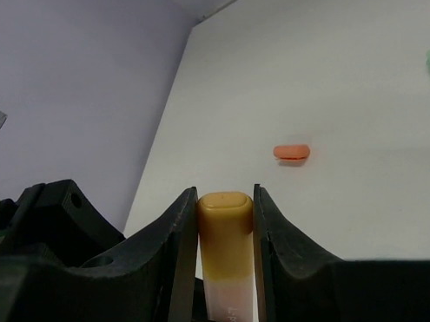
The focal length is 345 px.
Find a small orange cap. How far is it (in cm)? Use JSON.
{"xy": [292, 152], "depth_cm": 39.5}
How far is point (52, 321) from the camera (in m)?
0.04
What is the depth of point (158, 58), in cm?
80.3
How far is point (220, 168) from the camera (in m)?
0.52
